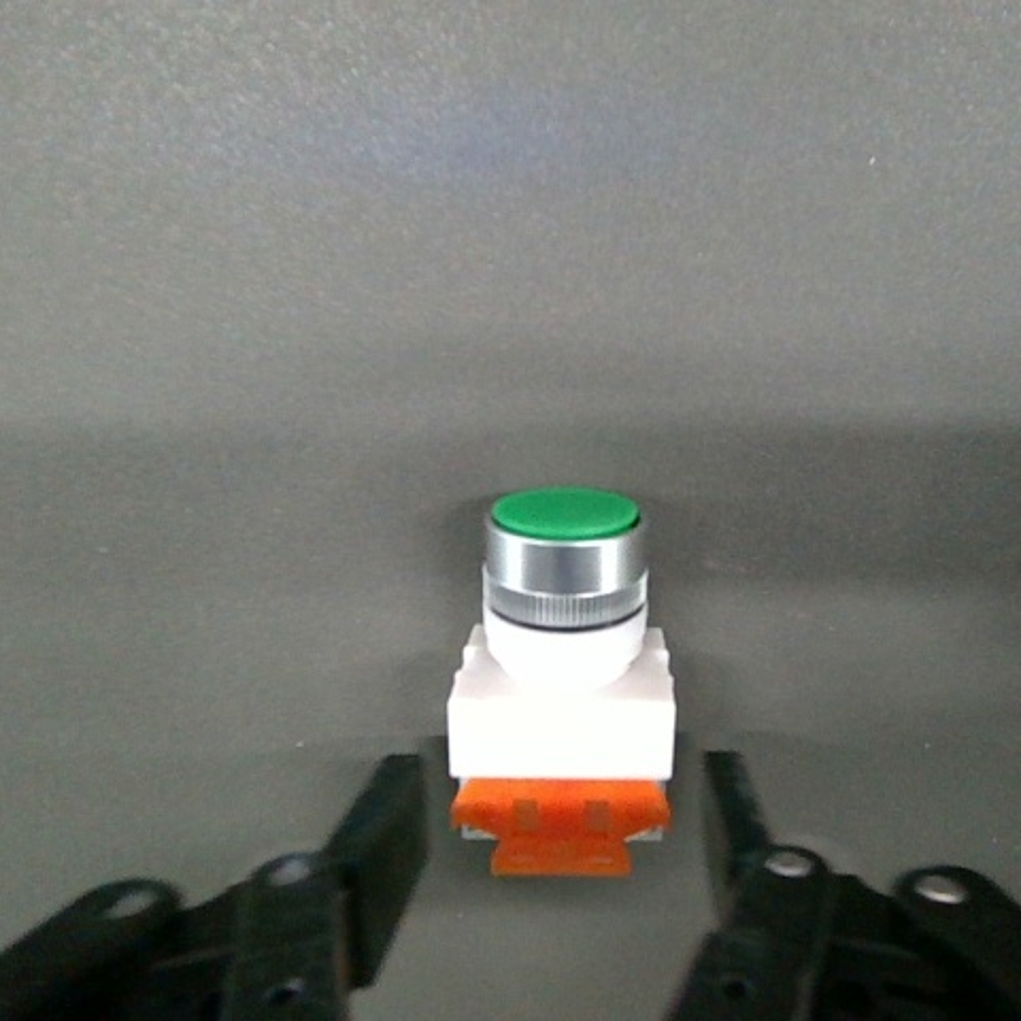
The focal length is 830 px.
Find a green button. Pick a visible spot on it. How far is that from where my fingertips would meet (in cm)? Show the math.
Where the fingertips would meet: pixel (565, 831), depth ≈ 16.4 cm
Green button: pixel (560, 515), depth ≈ 13.6 cm
Ahead = object depth - fingertip depth = 13.6 - 16.4 = -2.8 cm
Right of the fingertips ≈ 0.1 cm
Down from the fingertips ≈ -6.3 cm
Straight-line distance = sqrt(ahead^2 + right^2 + down^2) = sqrt((-2.8)^2 + 0.1^2 + (-6.3)^2) = 6.9 cm
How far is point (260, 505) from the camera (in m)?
0.149
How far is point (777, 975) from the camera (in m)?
0.086
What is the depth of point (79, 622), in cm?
15.5
